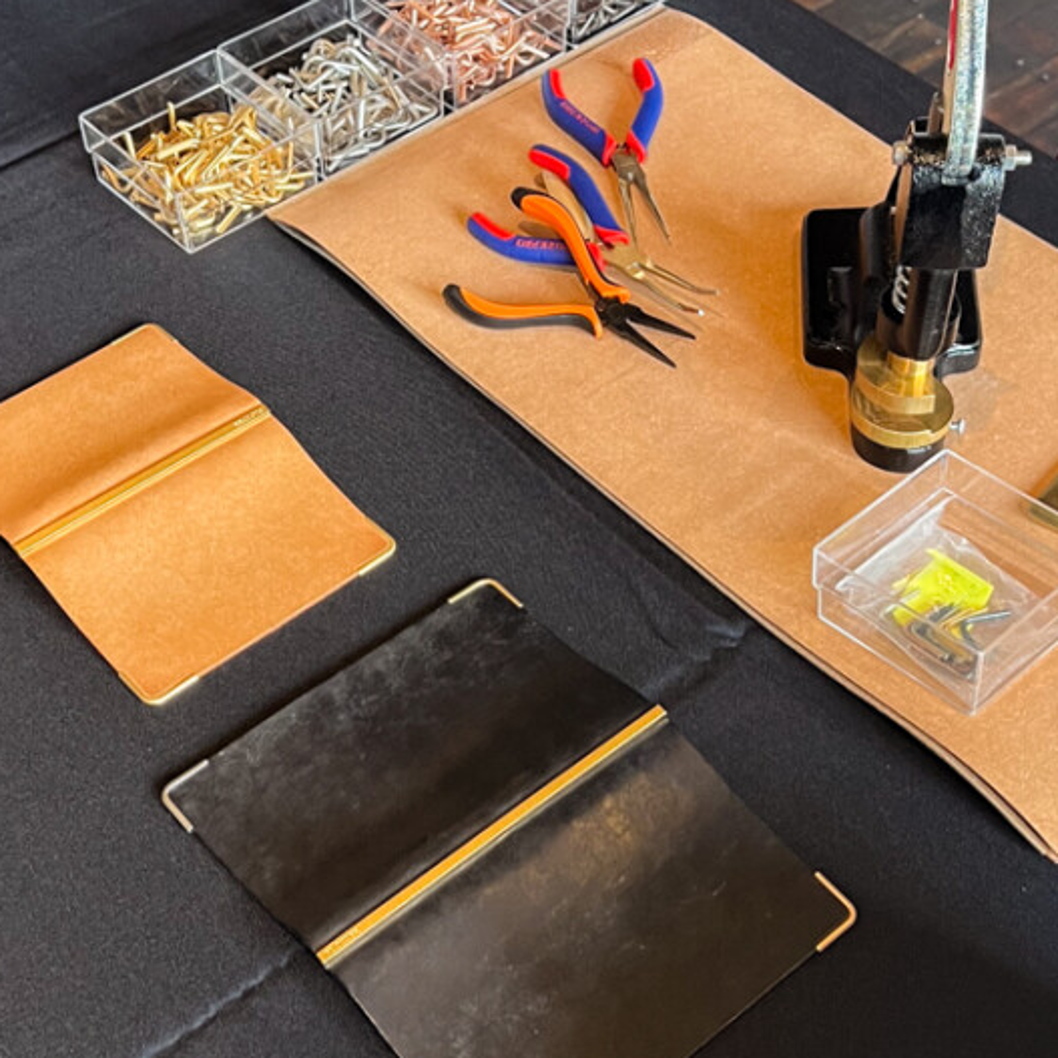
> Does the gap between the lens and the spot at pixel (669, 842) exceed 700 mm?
Yes
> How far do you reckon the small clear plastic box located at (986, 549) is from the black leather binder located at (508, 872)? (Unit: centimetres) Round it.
27 cm
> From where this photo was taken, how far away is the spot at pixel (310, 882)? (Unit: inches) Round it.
44 in
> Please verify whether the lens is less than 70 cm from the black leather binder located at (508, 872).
No
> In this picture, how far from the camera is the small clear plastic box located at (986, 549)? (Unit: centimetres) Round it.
121 cm
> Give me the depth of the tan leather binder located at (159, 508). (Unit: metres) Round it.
1.23 m
